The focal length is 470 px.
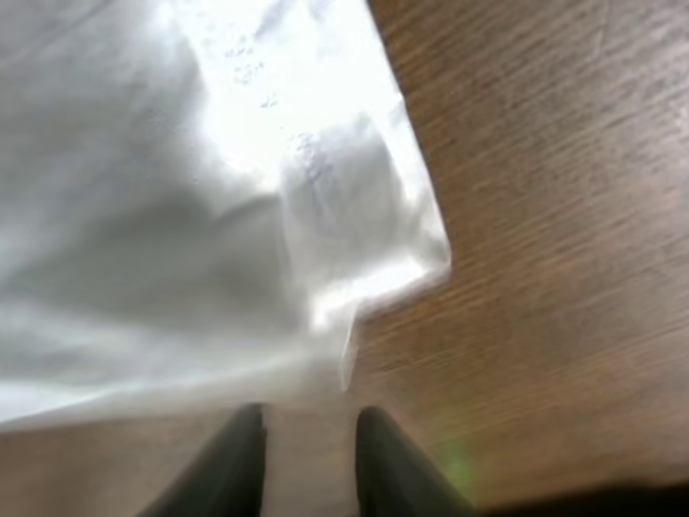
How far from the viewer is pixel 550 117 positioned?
3.99 inches

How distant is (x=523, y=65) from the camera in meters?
0.10

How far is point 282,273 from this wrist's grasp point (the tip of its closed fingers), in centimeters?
4.8

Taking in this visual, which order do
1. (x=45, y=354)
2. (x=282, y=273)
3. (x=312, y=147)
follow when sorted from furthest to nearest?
1. (x=45, y=354)
2. (x=282, y=273)
3. (x=312, y=147)

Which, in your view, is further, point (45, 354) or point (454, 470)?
point (454, 470)

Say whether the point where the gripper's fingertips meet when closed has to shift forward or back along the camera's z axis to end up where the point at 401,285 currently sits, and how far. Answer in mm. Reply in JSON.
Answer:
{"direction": "forward", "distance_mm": 37}

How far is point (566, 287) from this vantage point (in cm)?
13.0

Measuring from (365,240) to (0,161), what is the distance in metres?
0.10

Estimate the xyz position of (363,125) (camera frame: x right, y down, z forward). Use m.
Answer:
(0.004, -0.029, 0.103)

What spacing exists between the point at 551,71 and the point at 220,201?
7.9cm

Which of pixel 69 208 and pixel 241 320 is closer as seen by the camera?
pixel 69 208

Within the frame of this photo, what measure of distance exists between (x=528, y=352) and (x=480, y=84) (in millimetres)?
86

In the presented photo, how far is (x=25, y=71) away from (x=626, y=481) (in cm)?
24.2

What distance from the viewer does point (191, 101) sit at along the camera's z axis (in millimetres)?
100

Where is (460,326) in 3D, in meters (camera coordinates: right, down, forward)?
(0.034, 0.020, 0.141)

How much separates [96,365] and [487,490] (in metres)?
0.17

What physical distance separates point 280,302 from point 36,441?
147 millimetres

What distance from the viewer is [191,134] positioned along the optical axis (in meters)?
0.10

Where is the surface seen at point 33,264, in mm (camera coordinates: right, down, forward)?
(-93, 2, 131)

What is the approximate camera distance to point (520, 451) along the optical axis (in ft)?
0.59

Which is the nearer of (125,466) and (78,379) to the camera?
(78,379)

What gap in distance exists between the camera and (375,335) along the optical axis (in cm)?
14.4

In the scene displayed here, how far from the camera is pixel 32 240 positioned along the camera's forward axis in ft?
0.41

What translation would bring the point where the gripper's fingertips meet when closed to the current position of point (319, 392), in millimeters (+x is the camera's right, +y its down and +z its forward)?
(-1, 13, 69)

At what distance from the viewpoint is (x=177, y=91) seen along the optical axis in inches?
3.90

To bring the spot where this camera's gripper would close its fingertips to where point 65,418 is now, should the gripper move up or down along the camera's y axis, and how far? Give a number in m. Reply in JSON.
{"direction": "down", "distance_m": 0.031}

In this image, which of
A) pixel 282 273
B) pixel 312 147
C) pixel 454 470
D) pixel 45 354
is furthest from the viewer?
pixel 454 470
